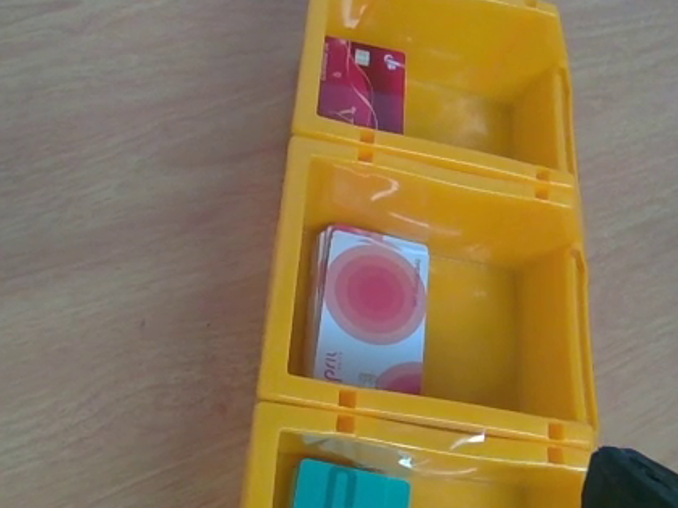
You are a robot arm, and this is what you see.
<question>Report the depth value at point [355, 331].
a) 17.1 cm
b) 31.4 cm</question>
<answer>b</answer>
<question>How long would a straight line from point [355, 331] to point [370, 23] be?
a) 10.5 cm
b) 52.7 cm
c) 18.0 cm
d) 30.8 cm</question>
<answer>c</answer>
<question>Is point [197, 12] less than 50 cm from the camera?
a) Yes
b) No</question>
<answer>a</answer>
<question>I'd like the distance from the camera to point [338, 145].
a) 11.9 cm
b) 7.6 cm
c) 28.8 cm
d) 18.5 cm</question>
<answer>c</answer>
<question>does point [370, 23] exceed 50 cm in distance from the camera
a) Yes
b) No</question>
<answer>b</answer>
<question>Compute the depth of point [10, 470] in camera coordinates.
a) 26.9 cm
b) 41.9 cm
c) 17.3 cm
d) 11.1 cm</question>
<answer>a</answer>
